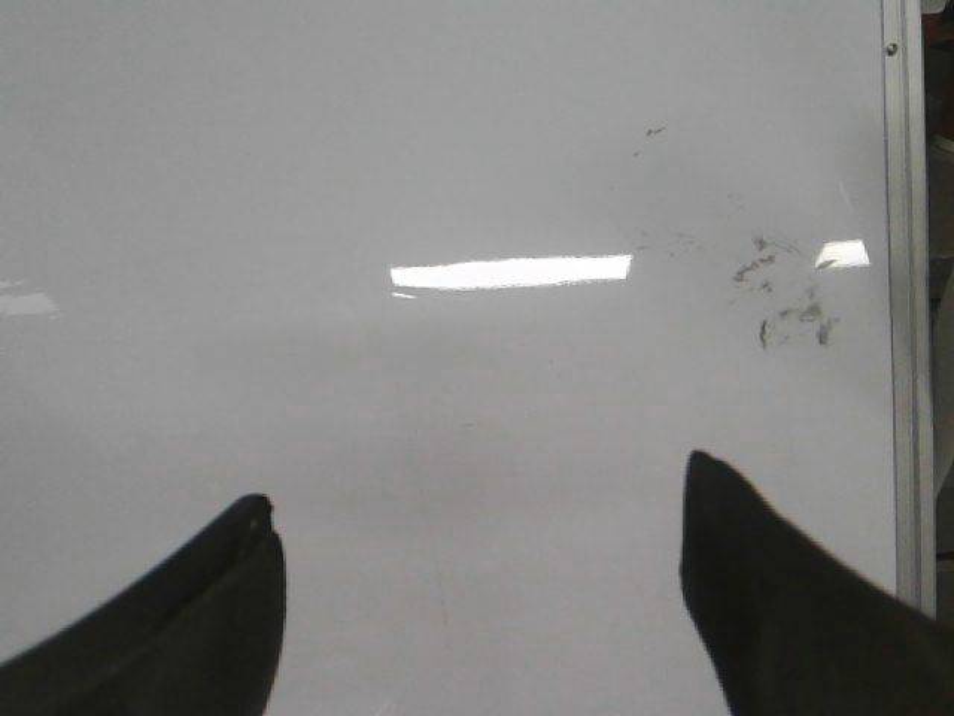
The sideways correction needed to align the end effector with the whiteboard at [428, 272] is 2.8 cm to the left.
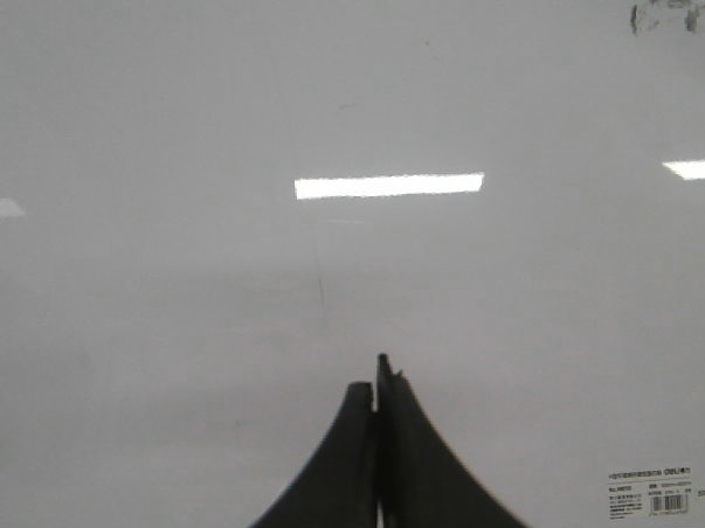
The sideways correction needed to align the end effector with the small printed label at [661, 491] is 16.7 cm to the right.
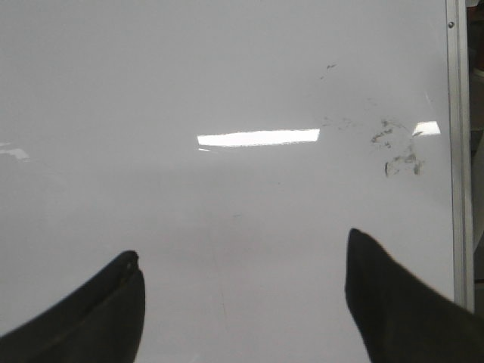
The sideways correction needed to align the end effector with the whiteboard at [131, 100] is 11.5 cm to the left.
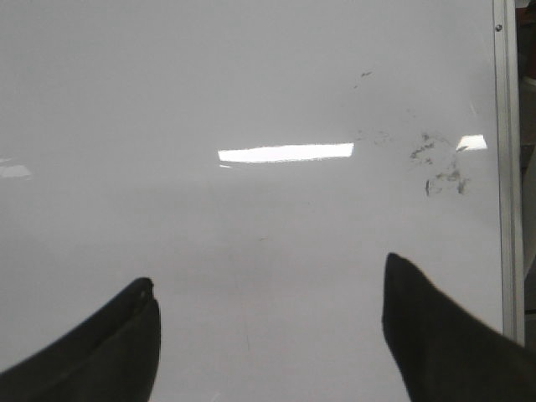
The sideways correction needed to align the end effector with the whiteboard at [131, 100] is 12.9 cm to the left.
